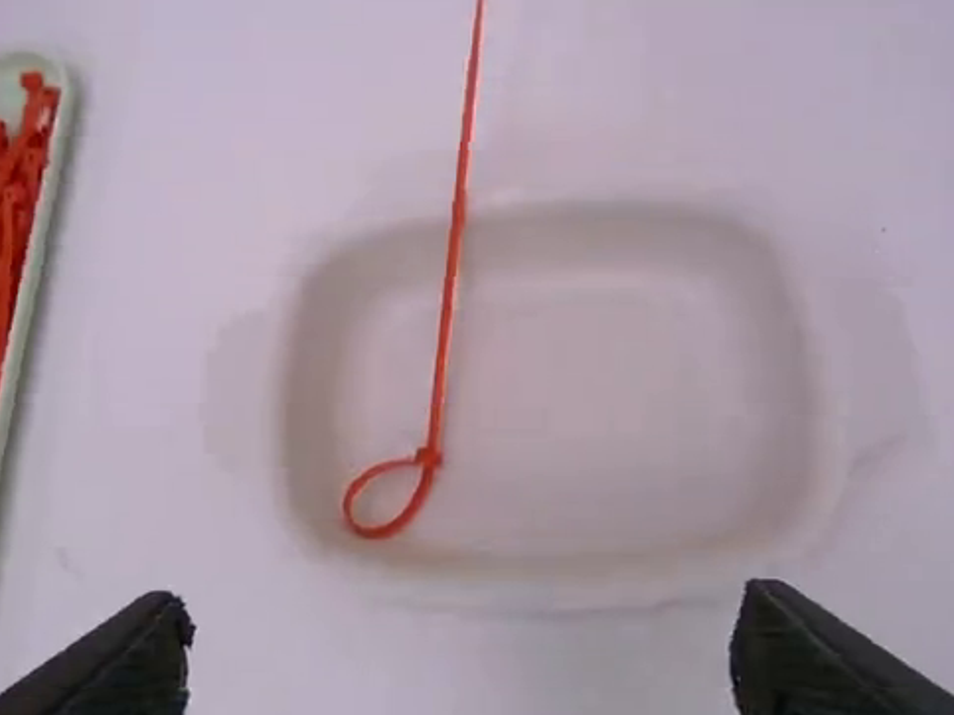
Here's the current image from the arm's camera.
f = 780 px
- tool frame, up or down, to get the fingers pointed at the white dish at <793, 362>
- down
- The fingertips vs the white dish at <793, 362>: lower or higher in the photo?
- lower
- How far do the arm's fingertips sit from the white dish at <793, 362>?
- 0.207 meters
